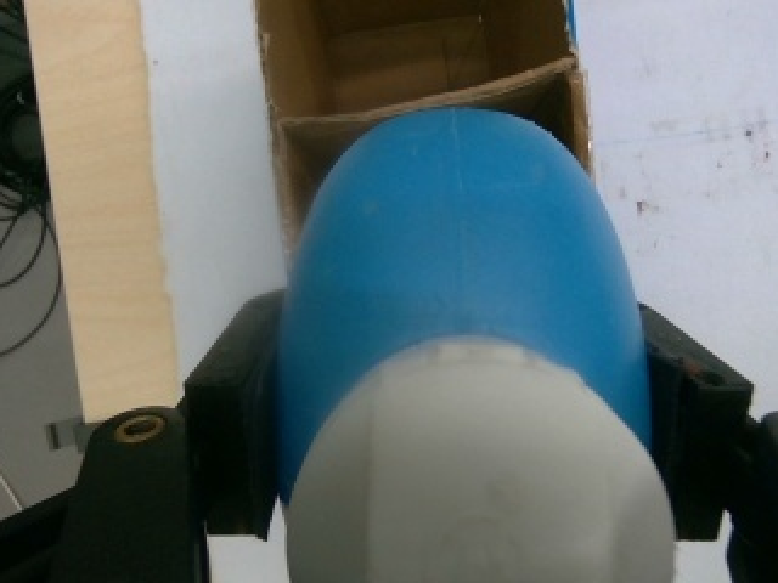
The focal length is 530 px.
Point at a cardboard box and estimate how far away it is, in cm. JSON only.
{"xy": [368, 59], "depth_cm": 32.5}
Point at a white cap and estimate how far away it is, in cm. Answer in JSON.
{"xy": [477, 479], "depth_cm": 4.8}
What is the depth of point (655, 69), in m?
0.317
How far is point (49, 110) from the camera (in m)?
0.369
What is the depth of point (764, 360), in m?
0.320
